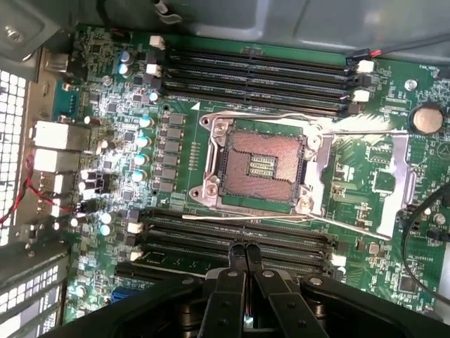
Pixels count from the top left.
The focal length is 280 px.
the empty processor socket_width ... 6.0 cm
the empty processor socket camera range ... 21.0 cm
